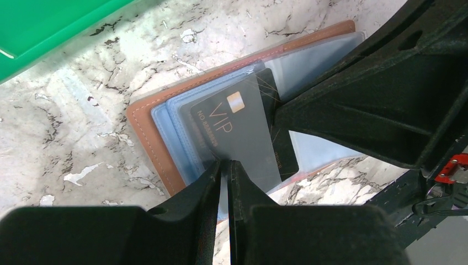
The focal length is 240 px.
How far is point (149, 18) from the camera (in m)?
0.121
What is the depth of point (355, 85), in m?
0.121
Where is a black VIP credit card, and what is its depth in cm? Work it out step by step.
Pixel: (228, 115)
Edges: (215, 156), (268, 128)
Size in pixels = sqrt((268 - 215)**2 + (156 - 128)**2) = 60 px
True size ~ 3.9 cm
Distance from the camera = focal length * true size / size in pixels = 240 * 3.9 / 60 = 15.6 cm
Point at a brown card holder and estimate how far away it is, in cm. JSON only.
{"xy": [138, 110], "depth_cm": 12.9}
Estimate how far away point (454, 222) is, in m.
0.336
